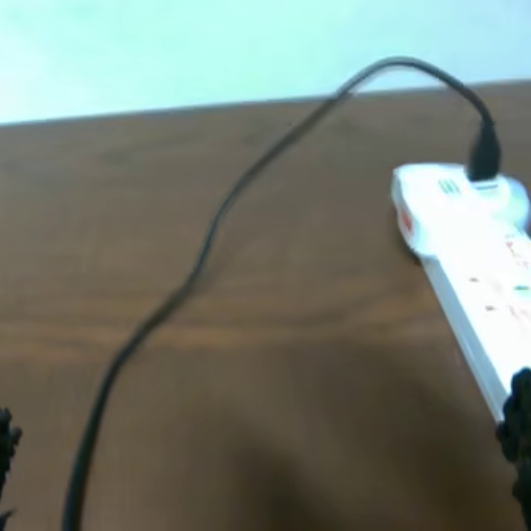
Q: Forward distance along the gripper's pointing direction, fingertips to the white adapter? Report lengths in centimetres.
A: 14.0
Q: How much lateral travel brings the tool tip in line with the white adapter? Report lengths in centimetres.
A: right 14.3
